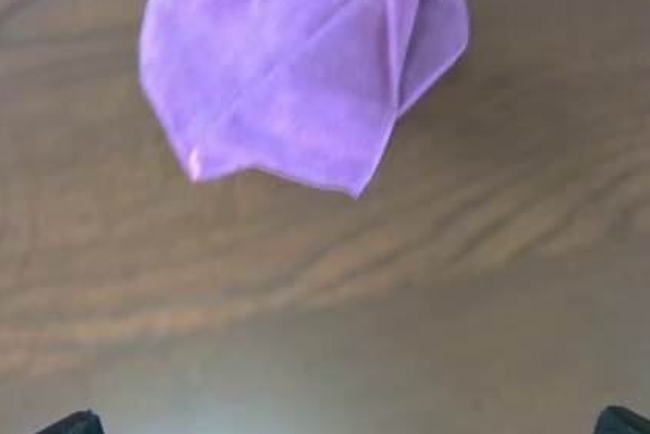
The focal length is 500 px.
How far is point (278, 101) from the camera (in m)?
0.320
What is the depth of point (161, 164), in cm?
34.3
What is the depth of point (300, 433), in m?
0.316
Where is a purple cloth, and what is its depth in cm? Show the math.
Pixel: (287, 70)
Endpoints: (147, 93), (422, 93)
Apparent size = 422 − 147 = 275 px
Physical size ≈ 18.6 cm
Depth = focal length × physical size / apparent size = 500 × 18.6 / 275 = 33.8 cm
